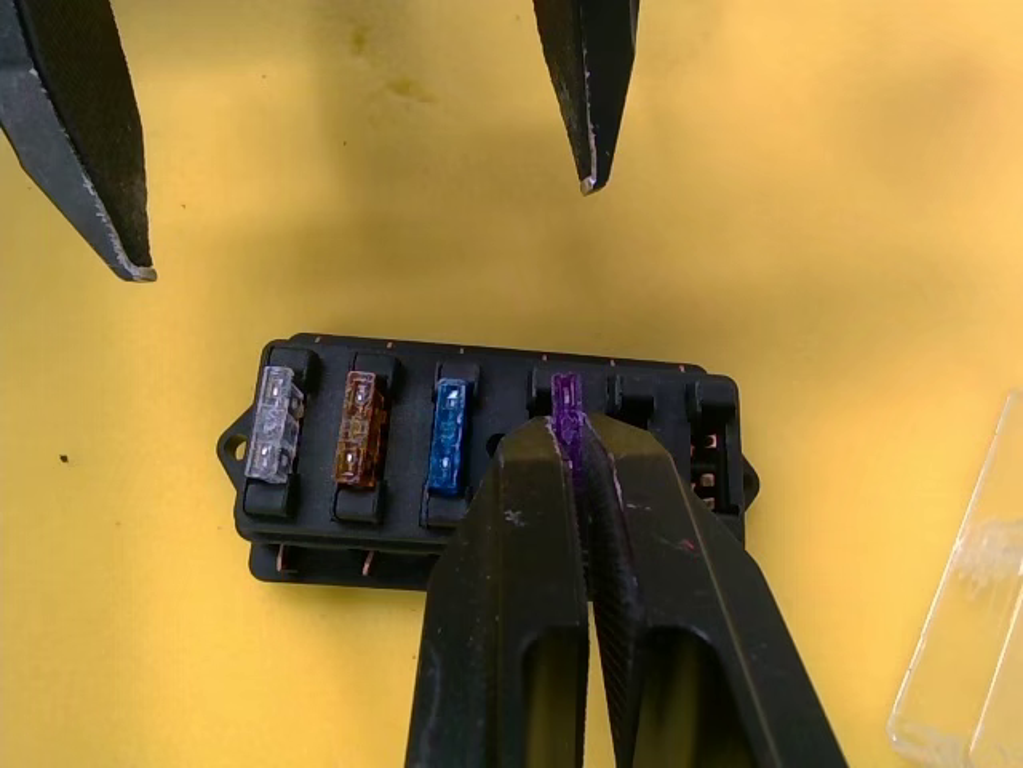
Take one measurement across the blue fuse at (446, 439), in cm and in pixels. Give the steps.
Actual size ≈ 2.1 cm
Opposite edges: (443, 495), (451, 378)
Apparent size = √((451 − 443)² + (495 − 378)²) = 117 px
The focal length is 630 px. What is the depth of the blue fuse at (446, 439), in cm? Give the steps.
Distance = focal length × actual size ÷ apparent size = 630 × 2.1 ÷ 117 = 11.3 cm
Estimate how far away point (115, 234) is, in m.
0.092
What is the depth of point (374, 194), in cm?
15.5
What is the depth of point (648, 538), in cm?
6.5
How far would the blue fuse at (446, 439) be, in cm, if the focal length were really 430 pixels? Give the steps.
Distance = focal length × actual size ÷ apparent size = 430 × 2.1 ÷ 117 = 7.7 cm
